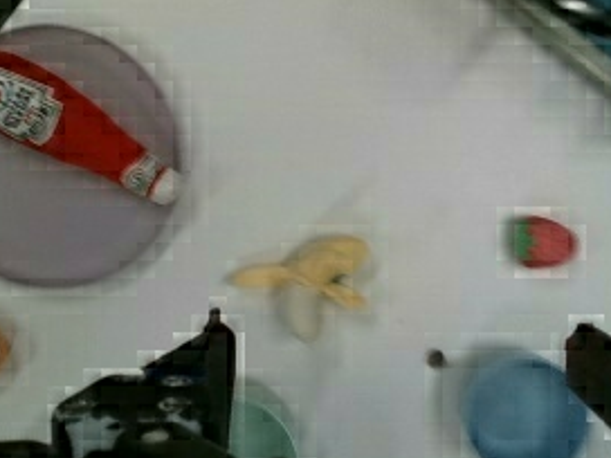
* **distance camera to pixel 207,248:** 61cm
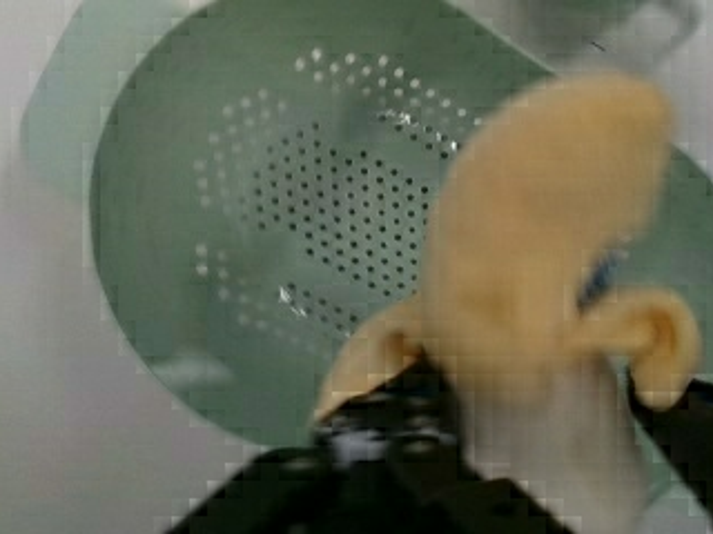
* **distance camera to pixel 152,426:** 36cm
